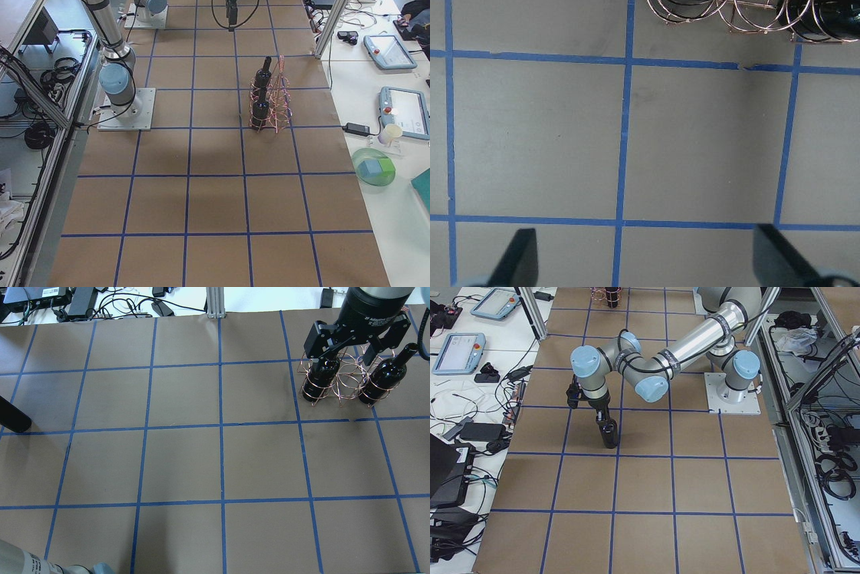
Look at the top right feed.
1. is the basket at pixel (769,3) left of the jaws
(Y/N)
N.
2. distance from camera to the basket at pixel (769,3) (centimeters)?
It's about 48.2 cm away.
